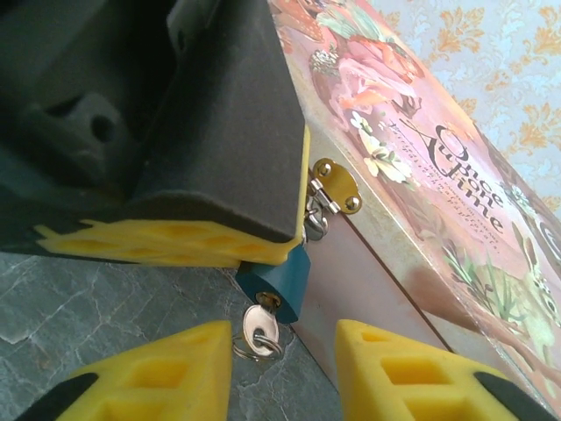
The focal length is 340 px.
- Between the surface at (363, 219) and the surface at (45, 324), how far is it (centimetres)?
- From the surface at (45, 324) to the surface at (363, 219) it is 11.7cm.
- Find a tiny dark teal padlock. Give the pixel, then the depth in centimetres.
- (276, 281), 8.6cm
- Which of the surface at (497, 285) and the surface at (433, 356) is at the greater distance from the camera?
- Ranking the surface at (497, 285) and the surface at (433, 356) by depth, the farther comes out as the surface at (497, 285).
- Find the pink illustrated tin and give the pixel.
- (421, 174)
